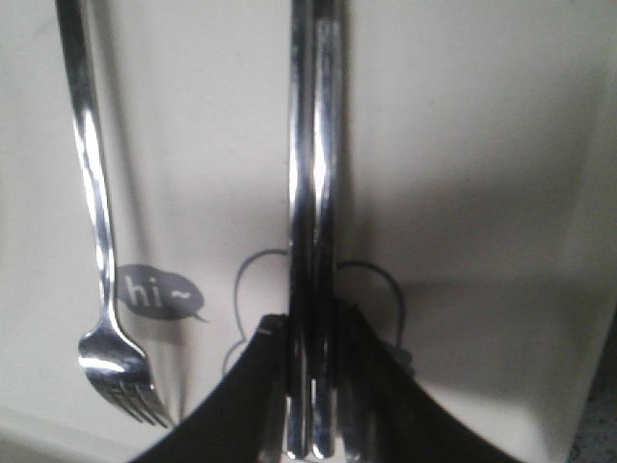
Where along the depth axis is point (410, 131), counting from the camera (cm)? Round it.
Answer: Somewhere near 11 cm.
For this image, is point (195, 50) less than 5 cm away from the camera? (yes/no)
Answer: no
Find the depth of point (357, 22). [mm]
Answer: About 102 mm.
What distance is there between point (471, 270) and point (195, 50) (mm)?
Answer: Roughly 84 mm.
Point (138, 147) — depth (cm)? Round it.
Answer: Depth: 13 cm.
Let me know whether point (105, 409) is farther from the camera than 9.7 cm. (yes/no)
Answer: yes
